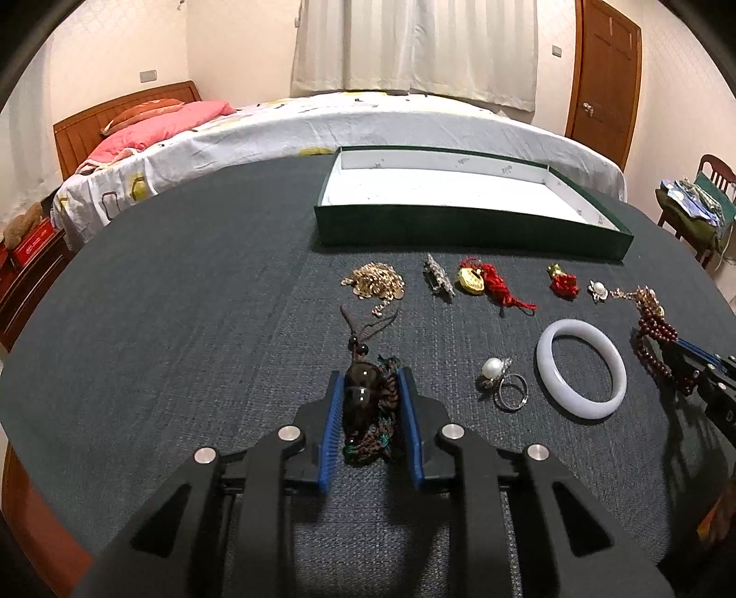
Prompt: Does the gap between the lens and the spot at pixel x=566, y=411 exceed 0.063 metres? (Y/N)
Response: Y

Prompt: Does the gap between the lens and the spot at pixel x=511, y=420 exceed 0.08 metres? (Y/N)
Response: Y

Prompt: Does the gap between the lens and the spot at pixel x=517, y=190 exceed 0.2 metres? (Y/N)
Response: Y

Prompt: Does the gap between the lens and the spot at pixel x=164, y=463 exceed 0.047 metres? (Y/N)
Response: Y

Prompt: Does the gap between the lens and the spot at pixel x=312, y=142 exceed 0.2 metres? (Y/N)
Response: Y

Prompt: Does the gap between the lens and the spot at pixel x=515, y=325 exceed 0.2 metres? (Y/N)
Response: N

